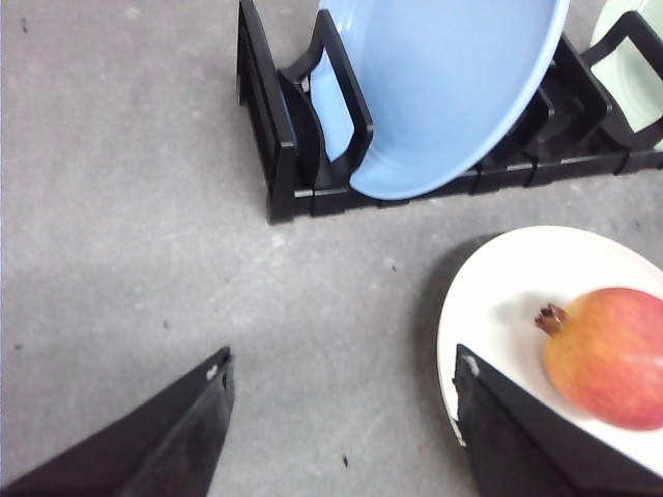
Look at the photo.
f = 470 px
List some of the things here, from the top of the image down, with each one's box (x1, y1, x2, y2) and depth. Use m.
- light blue plate: [311, 0, 570, 200]; 0.287 m
- black dish rack: [237, 0, 663, 223]; 0.362 m
- white plate: [592, 0, 663, 131]; 0.412 m
- white plate: [437, 227, 663, 476]; 0.319 m

